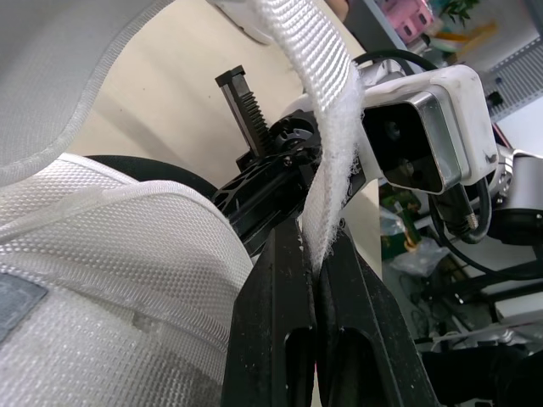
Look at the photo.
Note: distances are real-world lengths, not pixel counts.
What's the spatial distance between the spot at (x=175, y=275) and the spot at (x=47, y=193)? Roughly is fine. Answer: 4 cm
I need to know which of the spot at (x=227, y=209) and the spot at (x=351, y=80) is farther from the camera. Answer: the spot at (x=227, y=209)
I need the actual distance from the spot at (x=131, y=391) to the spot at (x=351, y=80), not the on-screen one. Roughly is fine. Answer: 8 cm
